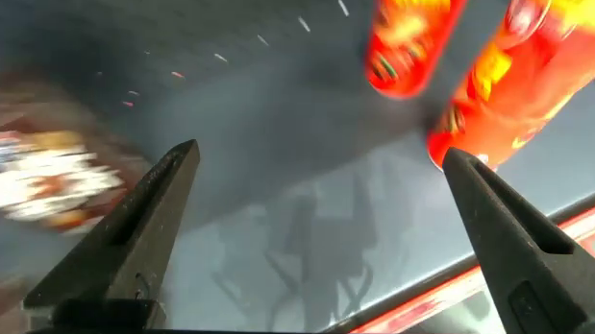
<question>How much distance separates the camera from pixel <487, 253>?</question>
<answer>It's 9.7 cm away.</answer>
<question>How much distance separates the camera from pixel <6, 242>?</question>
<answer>It's 31.0 cm away.</answer>
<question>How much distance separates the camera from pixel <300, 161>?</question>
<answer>It's 31.9 cm away.</answer>
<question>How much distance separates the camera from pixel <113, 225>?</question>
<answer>It's 8.3 cm away.</answer>
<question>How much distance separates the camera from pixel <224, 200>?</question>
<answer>It's 30.9 cm away.</answer>
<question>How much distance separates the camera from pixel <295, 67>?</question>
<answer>It's 36.9 cm away.</answer>
